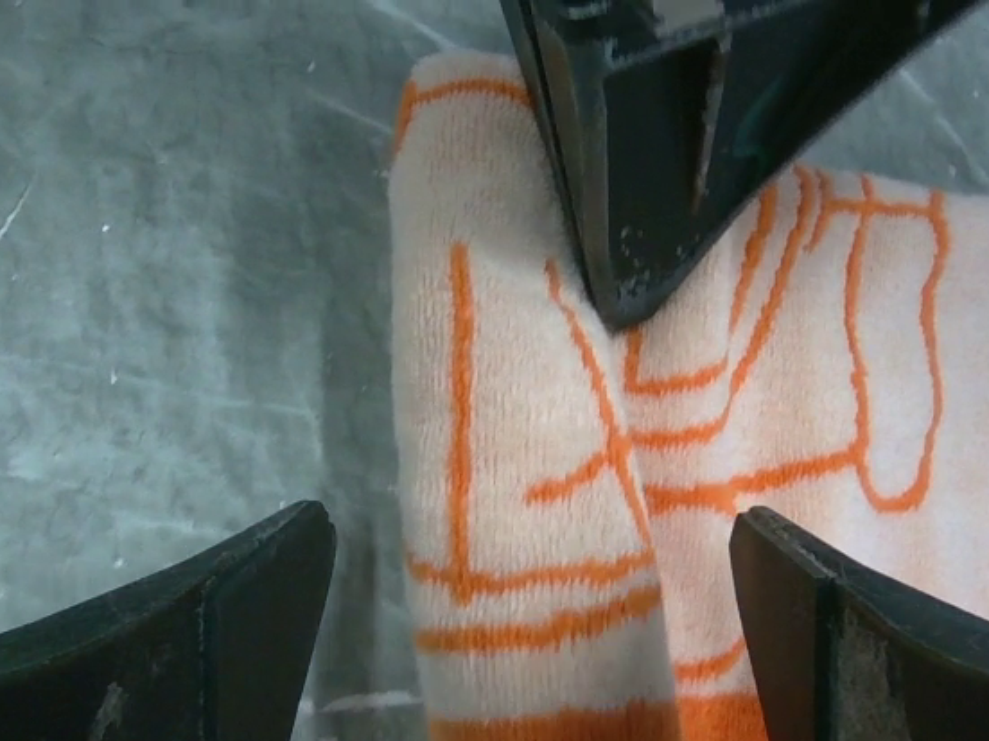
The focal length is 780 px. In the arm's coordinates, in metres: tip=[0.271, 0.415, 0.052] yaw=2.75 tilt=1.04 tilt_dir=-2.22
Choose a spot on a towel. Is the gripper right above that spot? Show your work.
Towel: pixel (950, 372)
Spot straight below the gripper: (519, 524)
Error right in the image: about 0.136 m
Error up in the image: about 0.042 m
Image right, in the arm's axes = (cos(yaw), sin(yaw)) = (cos(2.75), sin(2.75)) = (-0.924, 0.382)
Image up, in the arm's axes = (-sin(yaw), cos(yaw)) = (-0.382, -0.924)
Move = error right * image right + error up * image up = 0.136 * (-0.924, 0.382) + 0.042 * (-0.382, -0.924) = (-0.142, 0.013) m
Target = tip + move = (0.271, 0.415) + (-0.142, 0.013) = (0.129, 0.428) m
Distance to move = sqrt((-0.142)^2 + 0.013^2) = 0.143 m
Lined up (within 0.02 m)? 0.143 >= 0.02, so no
